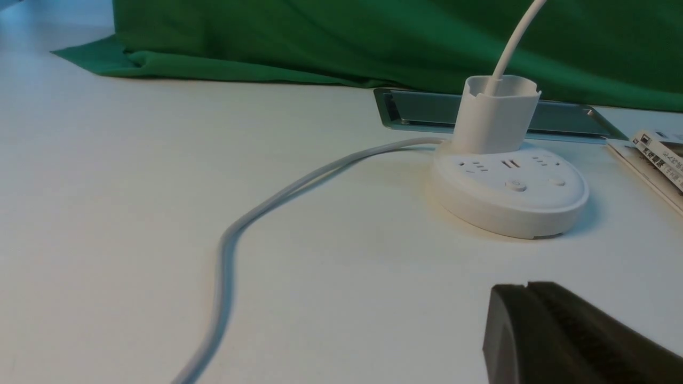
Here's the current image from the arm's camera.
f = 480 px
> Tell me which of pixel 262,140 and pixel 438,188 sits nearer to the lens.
pixel 438,188
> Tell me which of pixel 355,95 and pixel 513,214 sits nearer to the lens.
pixel 513,214
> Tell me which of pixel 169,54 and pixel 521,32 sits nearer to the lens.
pixel 521,32
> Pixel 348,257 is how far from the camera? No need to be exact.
approx. 14 inches
